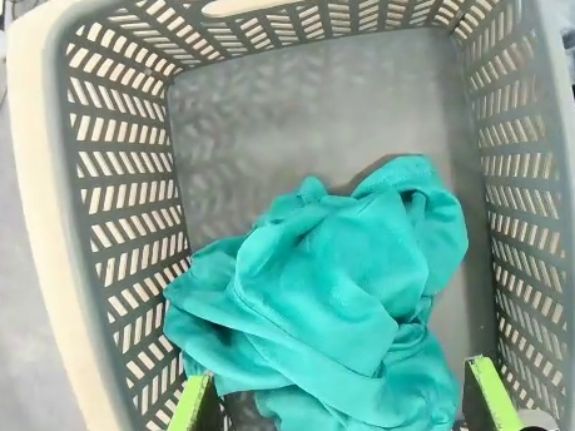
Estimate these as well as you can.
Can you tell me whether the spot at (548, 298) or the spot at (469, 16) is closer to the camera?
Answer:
the spot at (548, 298)
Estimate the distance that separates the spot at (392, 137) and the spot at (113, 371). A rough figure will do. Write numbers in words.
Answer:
eight inches
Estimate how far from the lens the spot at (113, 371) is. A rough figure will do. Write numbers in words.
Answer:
eight inches
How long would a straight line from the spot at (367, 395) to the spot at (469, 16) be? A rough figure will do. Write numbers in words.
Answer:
eight inches
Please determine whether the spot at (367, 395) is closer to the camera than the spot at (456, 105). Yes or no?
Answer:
yes
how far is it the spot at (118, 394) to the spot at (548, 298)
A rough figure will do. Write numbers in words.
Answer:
eight inches
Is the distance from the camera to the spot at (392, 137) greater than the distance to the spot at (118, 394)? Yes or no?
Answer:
yes
